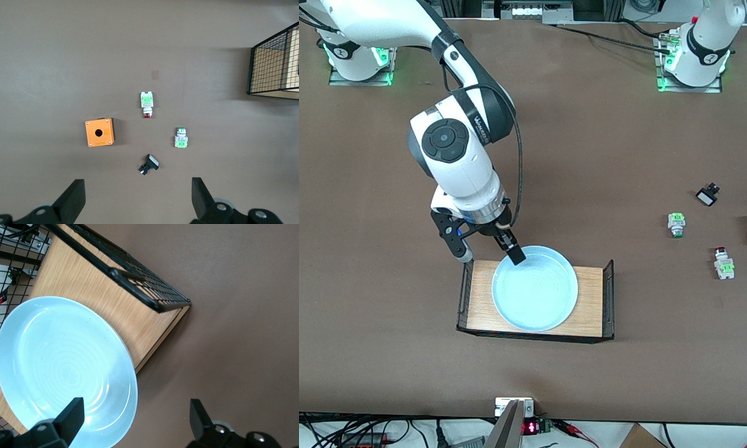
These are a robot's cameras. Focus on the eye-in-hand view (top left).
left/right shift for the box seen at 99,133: left by 143 millimetres
